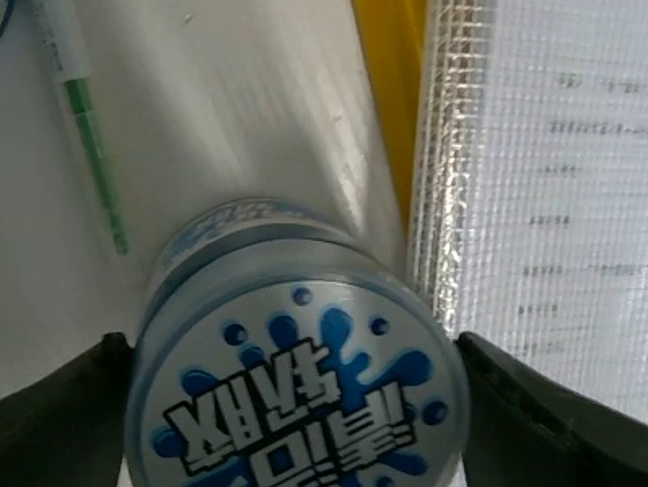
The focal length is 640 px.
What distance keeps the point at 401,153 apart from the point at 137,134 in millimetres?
69

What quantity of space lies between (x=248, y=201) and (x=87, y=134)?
0.143 feet

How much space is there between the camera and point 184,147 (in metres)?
0.165

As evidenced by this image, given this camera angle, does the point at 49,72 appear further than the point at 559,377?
No

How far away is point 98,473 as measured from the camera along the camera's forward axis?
118 millimetres

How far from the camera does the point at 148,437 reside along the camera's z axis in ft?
0.357

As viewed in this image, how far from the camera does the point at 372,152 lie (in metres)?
0.175

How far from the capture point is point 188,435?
0.360ft

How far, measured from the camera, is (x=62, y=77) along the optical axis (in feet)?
0.488

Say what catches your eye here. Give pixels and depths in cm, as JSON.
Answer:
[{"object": "green pen", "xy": [78, 96], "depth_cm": 15.3}, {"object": "blue splash lid", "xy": [293, 425], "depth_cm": 11.3}]

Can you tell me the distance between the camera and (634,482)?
69 mm

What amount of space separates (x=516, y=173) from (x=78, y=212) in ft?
0.375

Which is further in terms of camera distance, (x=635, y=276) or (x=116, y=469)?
(x=635, y=276)

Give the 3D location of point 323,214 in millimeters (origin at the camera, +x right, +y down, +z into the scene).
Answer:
(0, -8, 176)

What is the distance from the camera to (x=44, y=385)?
10.8 centimetres

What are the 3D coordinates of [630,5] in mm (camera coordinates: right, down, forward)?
(79, -62, 168)

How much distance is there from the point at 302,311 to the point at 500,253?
84 millimetres

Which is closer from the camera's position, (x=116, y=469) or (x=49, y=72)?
(x=116, y=469)
